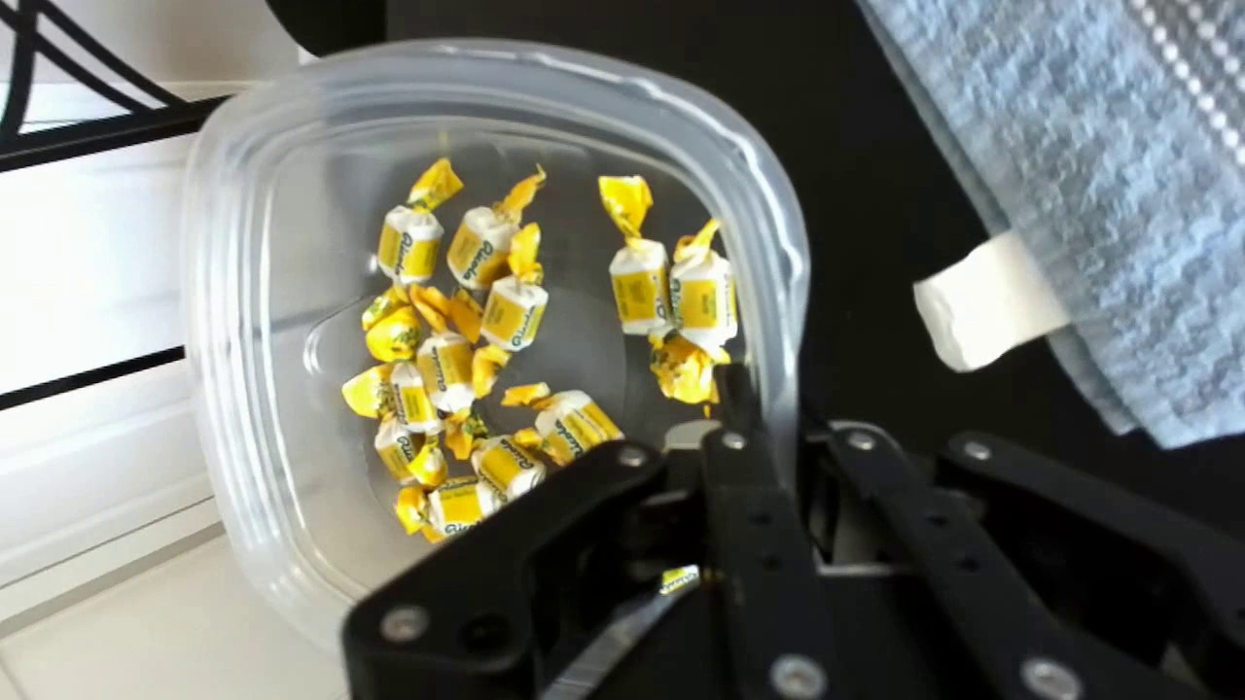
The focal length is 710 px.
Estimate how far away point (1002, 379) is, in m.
0.250
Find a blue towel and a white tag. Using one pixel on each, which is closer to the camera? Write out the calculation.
Blue towel: at (1078, 93), depth: about 20.9 cm
White tag: at (987, 302), depth: about 24.1 cm
Compare the depths: 20.9 < 24.1
Closer: blue towel
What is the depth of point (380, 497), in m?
0.236
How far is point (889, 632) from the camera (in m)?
0.086
